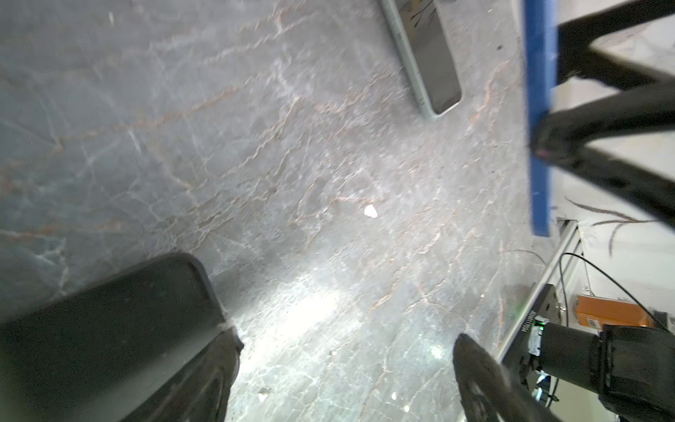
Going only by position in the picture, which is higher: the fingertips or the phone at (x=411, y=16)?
In the picture, the phone at (x=411, y=16) appears higher than the fingertips.
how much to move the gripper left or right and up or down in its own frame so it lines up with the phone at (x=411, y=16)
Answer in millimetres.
Shift 67 mm to the right and 140 mm up.
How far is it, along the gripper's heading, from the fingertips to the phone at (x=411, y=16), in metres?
Something like 0.217 m.
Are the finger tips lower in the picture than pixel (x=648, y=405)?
No.
